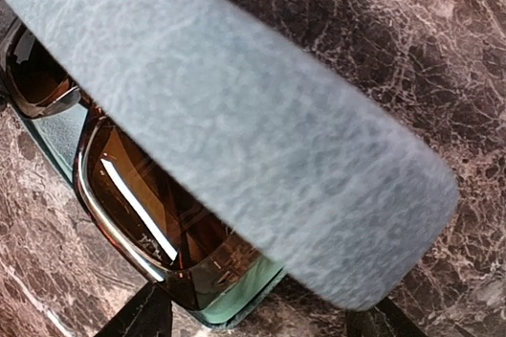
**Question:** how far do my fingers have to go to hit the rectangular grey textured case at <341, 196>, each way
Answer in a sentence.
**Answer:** The fingertips need to go 0.7 cm right, 7.1 cm up and 4.0 cm back.

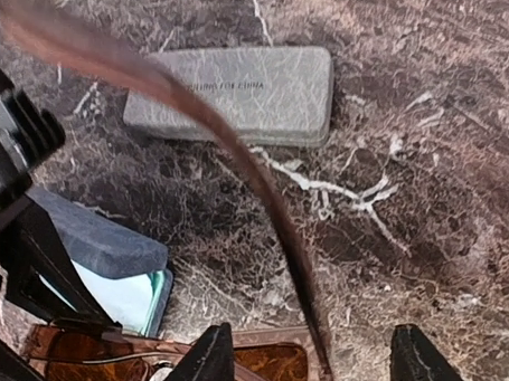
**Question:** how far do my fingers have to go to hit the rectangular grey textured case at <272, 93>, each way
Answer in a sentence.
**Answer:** The fingertips need to go 2.7 cm left, 1.0 cm up and 19.0 cm forward.

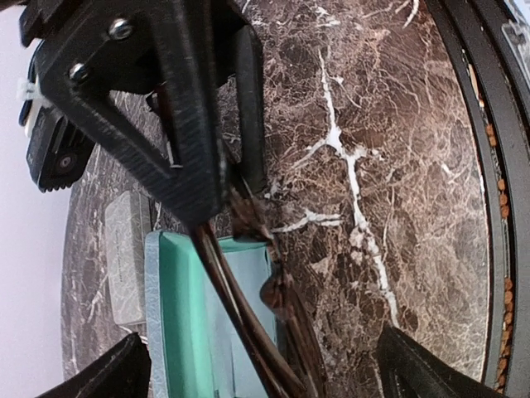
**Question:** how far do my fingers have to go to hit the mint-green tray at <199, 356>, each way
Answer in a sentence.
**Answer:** The fingertips need to go 5.0 cm left, 11.4 cm down and 7.4 cm forward.

